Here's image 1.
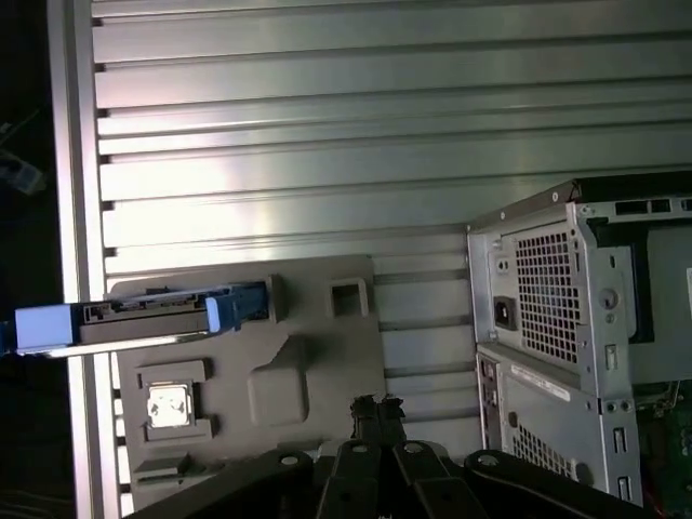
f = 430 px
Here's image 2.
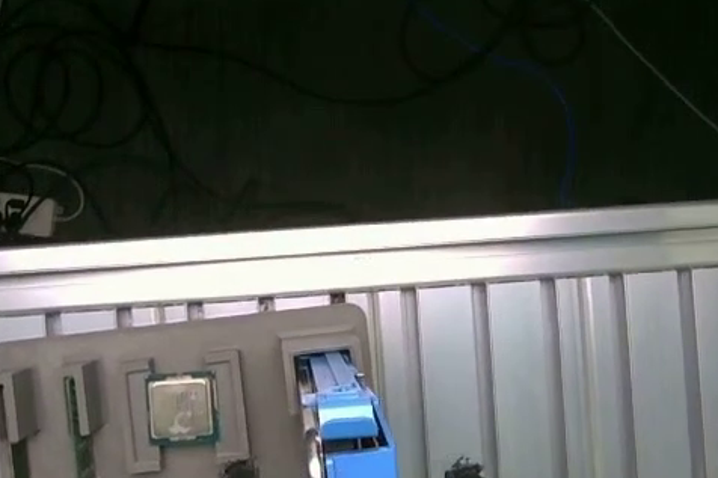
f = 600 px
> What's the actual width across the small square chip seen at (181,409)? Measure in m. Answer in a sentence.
To fit around the small square chip seen at (181,409), the fingers should spread 0.035 m.
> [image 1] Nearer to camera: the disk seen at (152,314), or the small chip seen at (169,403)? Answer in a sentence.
Measured from the camera, the closer of the disk seen at (152,314) and the small chip seen at (169,403) is the disk.
